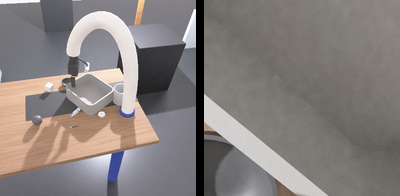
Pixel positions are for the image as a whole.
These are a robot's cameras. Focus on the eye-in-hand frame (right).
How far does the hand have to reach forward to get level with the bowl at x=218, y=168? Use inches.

It's 2.8 in.

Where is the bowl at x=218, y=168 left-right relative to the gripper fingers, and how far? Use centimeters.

4.8 cm left or so.

